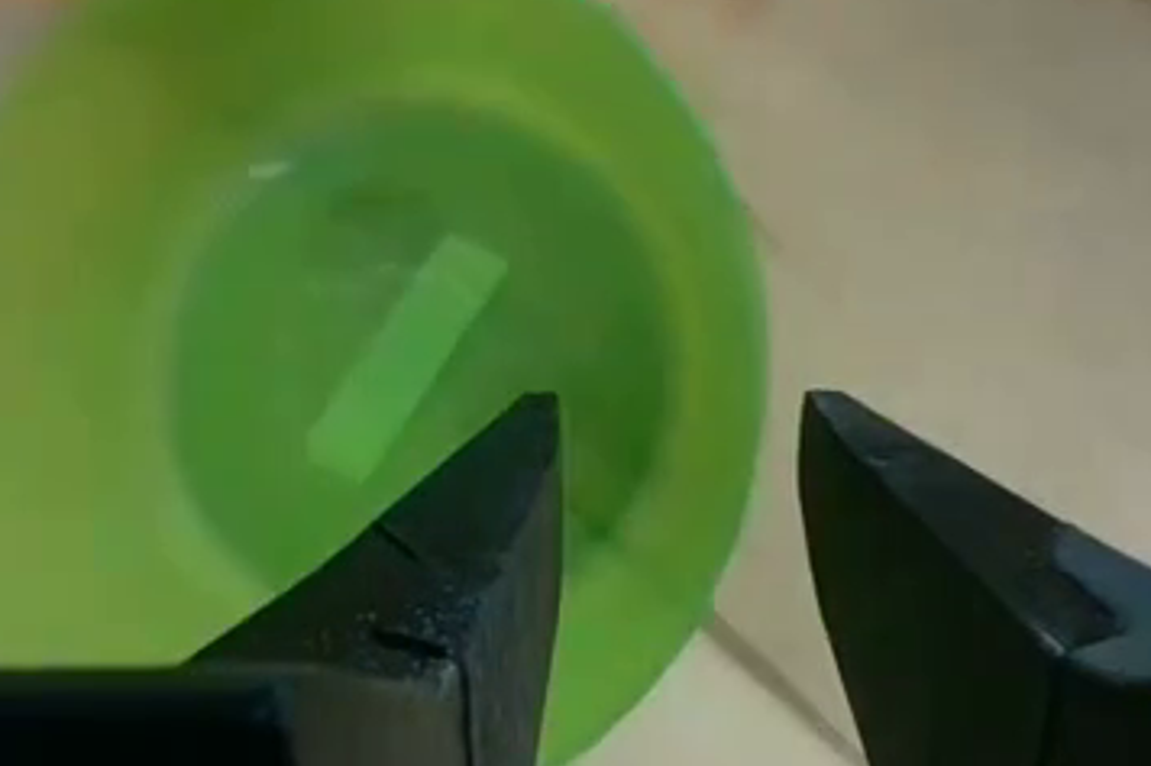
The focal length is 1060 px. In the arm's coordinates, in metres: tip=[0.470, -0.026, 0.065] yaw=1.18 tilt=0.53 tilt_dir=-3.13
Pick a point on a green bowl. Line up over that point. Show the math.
Green bowl: at (337, 340)
Going straight down, the gripper lands at: (755, 445)
Gap right in the image: about -0.071 m
Gap up in the image: about 0.017 m
Image right, in the arm's axes = (cos(yaw), sin(yaw)) = (cos(1.18), sin(1.18)) = (0.381, 0.925)
Image up, in the arm's axes = (-sin(yaw), cos(yaw)) = (-0.925, 0.381)
Move = gap right * image right + gap up * image up = -0.071 * (0.381, 0.925) + 0.017 * (-0.925, 0.381) = (-0.043, -0.059) m
New position = tip + move = (0.470, -0.026) + (-0.043, -0.059) = (0.427, -0.085) m
Distance to move = sqrt((-0.043)^2 + (-0.059)^2) = 0.073 m
Lined up before the move (within 0.02 m)? 0.073 >= 0.02, so no
